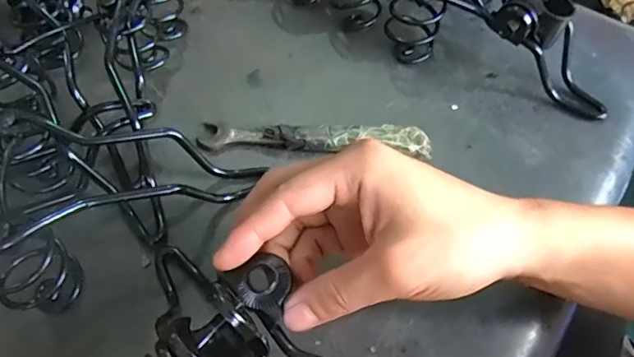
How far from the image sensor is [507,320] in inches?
12.51

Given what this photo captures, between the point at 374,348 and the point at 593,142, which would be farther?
the point at 593,142

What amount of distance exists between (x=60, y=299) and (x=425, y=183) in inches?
9.33

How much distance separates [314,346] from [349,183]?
0.118m

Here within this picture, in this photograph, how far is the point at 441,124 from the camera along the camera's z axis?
399 mm

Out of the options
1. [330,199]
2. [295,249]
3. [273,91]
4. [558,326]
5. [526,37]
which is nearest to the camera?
[330,199]

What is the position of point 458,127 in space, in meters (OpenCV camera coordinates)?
(0.109, -0.039, 0.397)

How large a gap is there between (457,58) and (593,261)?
24.0 cm

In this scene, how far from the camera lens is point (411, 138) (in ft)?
1.242

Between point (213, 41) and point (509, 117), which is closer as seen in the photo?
point (509, 117)

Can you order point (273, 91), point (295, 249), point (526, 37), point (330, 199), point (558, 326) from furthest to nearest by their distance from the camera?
point (273, 91)
point (526, 37)
point (558, 326)
point (295, 249)
point (330, 199)

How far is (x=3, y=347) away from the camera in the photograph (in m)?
0.310

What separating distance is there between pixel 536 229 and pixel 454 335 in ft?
0.323

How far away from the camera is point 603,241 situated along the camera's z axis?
0.845 ft

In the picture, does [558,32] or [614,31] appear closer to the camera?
[558,32]

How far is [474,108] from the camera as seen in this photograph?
16.20 inches

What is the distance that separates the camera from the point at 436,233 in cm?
23.5

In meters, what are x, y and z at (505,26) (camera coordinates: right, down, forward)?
(0.137, -0.110, 0.377)

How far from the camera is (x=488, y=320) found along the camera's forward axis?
317 mm

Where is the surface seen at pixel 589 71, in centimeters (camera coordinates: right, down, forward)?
(22.6, -8.9, 42.9)

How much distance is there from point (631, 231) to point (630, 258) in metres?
0.014

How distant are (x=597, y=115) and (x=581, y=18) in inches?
3.91

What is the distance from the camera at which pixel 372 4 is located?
0.463 meters
